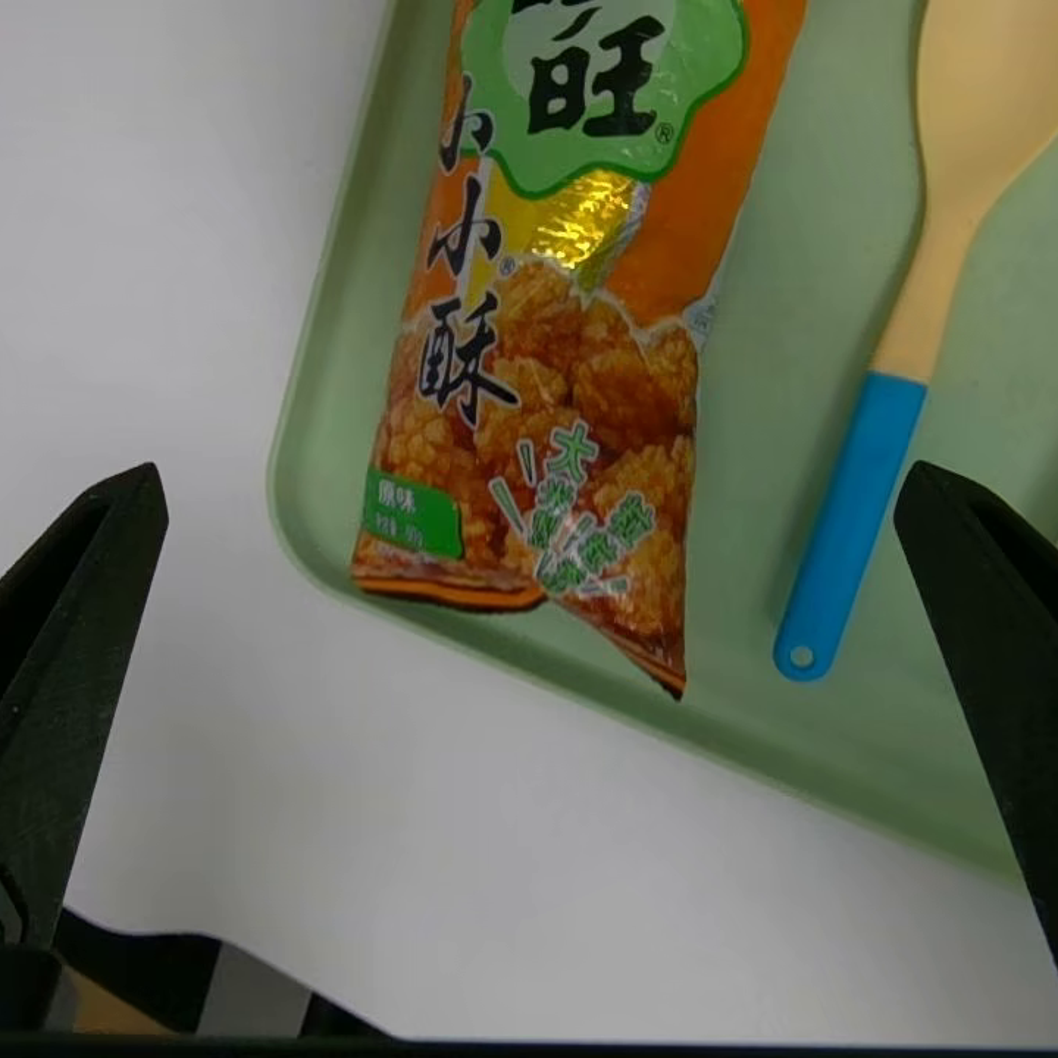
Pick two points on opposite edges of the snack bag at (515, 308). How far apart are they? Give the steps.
Physical span ≈ 7.2 cm
Edge pixels: (409, 290), (701, 342)
Apparent span = √((701 − 409)² + (342 − 290)²) = 297 px
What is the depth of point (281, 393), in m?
0.30
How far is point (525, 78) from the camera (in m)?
0.21
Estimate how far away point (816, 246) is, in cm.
23.7
